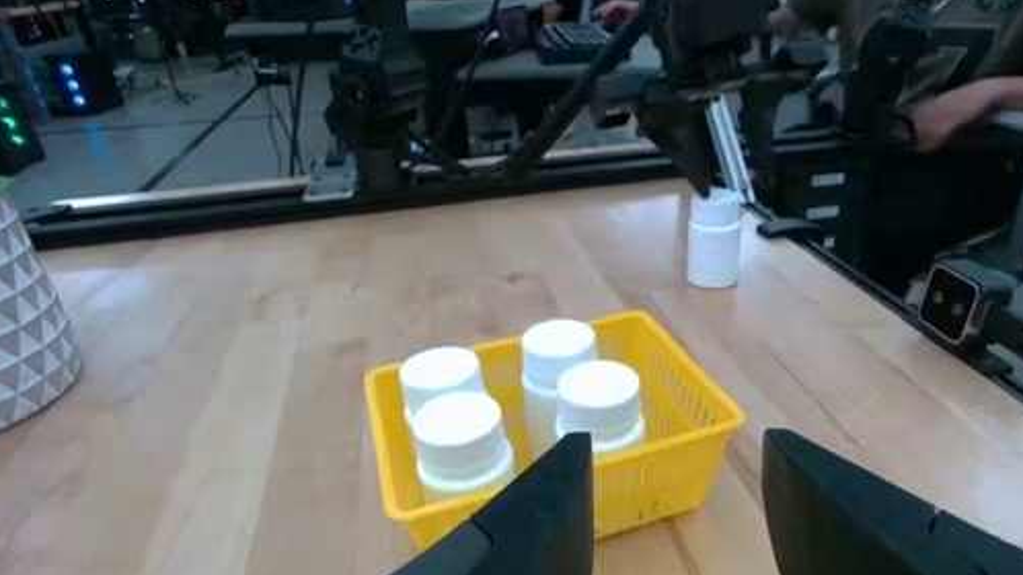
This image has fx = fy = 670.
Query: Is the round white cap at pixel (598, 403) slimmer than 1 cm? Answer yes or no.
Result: no
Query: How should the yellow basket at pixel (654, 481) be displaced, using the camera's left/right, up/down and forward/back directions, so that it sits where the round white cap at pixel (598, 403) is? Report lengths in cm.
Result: 2.3 to the left, then 3.4 up, then 1.1 back
